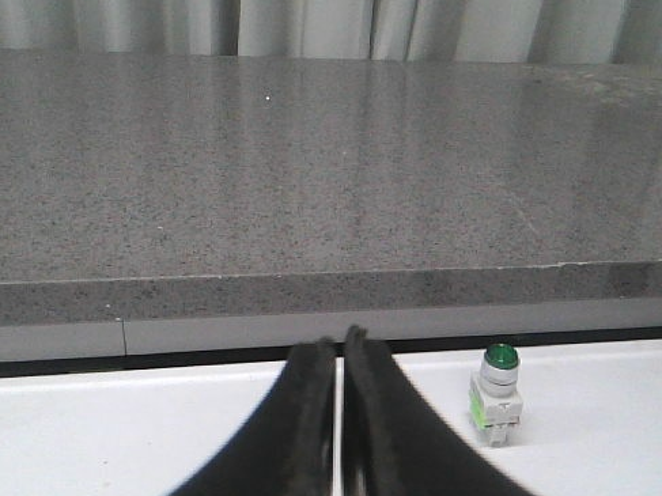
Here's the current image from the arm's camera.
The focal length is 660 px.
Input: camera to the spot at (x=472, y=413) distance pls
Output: Around 55.2 cm.
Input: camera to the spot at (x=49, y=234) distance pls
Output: Around 57.2 cm.
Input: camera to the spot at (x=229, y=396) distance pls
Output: Around 55.5 cm.
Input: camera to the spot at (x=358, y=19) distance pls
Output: Around 106.9 cm.
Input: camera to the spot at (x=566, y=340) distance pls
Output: Around 63.5 cm.
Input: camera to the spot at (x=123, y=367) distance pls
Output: Around 58.0 cm.
